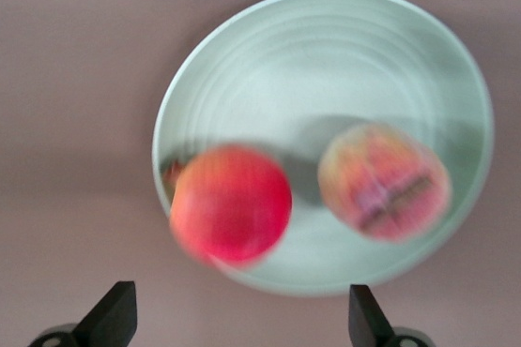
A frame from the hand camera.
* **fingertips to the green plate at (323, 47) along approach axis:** 8.6 cm
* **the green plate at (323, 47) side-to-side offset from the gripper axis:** right by 4.6 cm
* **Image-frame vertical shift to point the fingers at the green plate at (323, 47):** up
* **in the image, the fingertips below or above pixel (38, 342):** above
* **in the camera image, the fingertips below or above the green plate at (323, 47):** below
